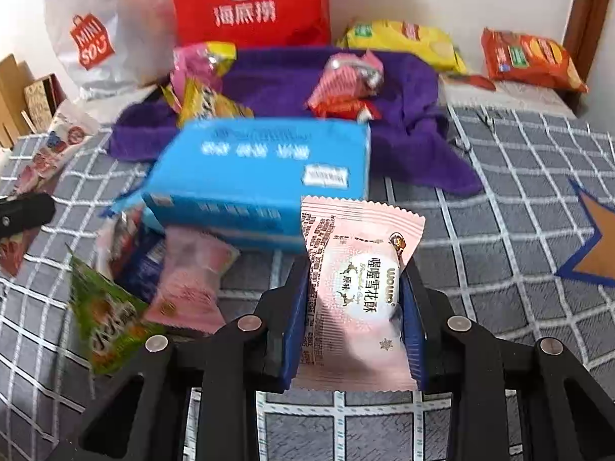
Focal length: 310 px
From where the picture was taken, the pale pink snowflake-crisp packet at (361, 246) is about 10.9 cm away.
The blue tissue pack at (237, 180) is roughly 9.4 cm across.
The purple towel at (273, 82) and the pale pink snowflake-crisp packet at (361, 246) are 33.8 cm apart.
